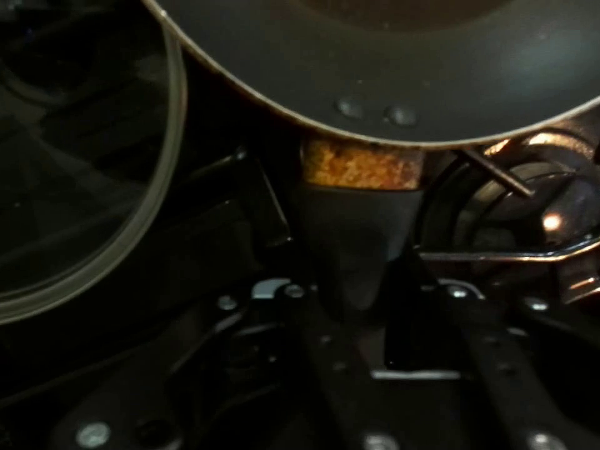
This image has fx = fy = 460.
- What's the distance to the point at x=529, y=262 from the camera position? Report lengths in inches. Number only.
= 8.7
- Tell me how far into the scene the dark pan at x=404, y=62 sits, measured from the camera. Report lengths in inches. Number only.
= 6.1
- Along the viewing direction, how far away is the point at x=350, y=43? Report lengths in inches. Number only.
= 6.1
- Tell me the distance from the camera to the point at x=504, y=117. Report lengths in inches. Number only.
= 5.6
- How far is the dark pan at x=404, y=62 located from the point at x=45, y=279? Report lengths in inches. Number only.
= 6.2
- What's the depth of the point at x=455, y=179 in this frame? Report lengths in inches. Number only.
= 9.6
